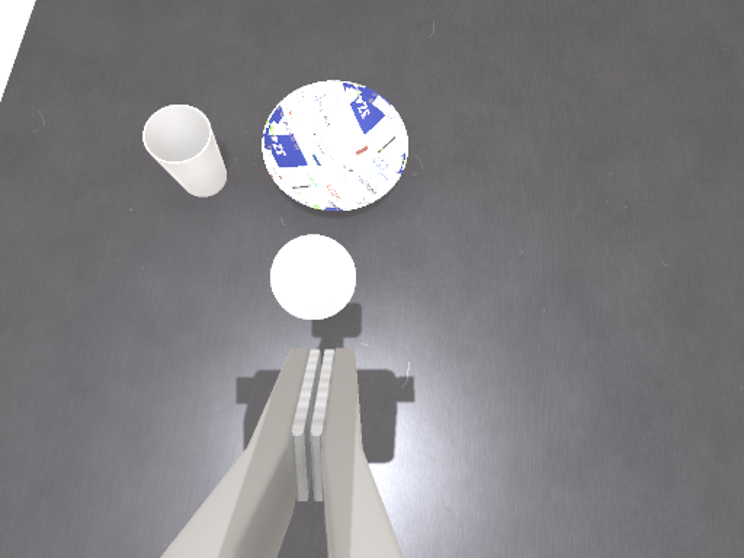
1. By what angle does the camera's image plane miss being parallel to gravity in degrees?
75
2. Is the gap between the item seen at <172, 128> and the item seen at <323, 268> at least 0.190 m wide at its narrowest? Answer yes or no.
no
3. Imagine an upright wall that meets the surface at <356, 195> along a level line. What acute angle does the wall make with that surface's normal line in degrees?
38
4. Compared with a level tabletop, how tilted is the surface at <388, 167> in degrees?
41
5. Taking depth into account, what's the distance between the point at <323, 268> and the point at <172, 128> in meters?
0.175
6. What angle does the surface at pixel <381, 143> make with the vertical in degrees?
53
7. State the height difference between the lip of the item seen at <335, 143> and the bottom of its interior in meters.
0.030
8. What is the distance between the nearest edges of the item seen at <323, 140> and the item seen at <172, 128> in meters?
0.035
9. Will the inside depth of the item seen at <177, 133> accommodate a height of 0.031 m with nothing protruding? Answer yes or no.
yes
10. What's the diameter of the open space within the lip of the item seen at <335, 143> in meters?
0.122
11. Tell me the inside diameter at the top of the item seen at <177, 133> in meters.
0.048
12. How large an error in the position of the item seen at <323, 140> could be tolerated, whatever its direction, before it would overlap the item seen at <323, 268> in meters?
0.024
